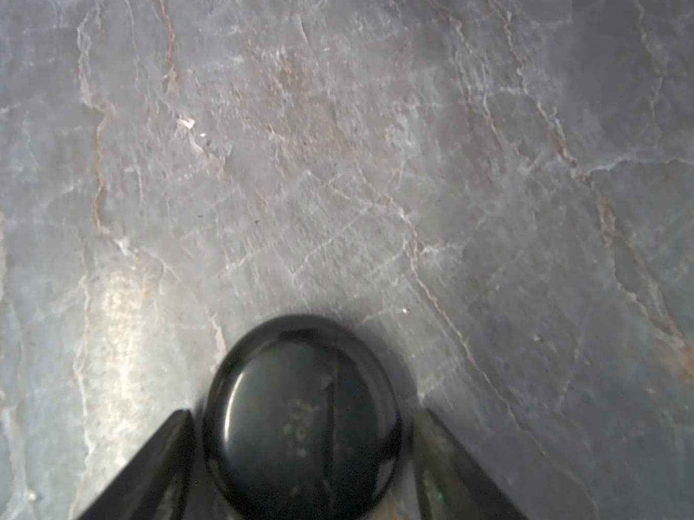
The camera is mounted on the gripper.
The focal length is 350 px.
Estimate how far from the lens the spot at (11, 101) is.
a. 165mm b. 104mm
Answer:
b.
How far is the spot at (390, 126) away from the spot at (461, 243)?
a. 68mm b. 107mm c. 44mm d. 167mm
Answer:
c.
Estimate the distance that separates the spot at (11, 101) and the spot at (203, 303).
a. 210mm b. 951mm c. 98mm d. 446mm
Answer:
c.
Along the viewing direction, how far away is the spot at (23, 148)?
a. 143mm b. 200mm c. 102mm d. 73mm
Answer:
c.
Work out how far the spot at (23, 148) is from the spot at (325, 214).
a. 165mm b. 106mm
Answer:
b.
